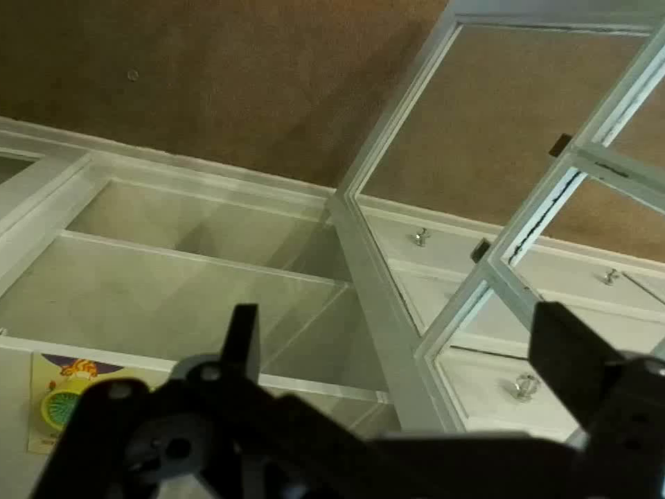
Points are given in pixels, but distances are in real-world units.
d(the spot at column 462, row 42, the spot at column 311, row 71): 12.7 inches.
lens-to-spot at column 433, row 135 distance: 37.0 inches.
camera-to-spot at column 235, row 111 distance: 42.4 inches.
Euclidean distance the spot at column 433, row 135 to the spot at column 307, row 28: 13.3 inches.
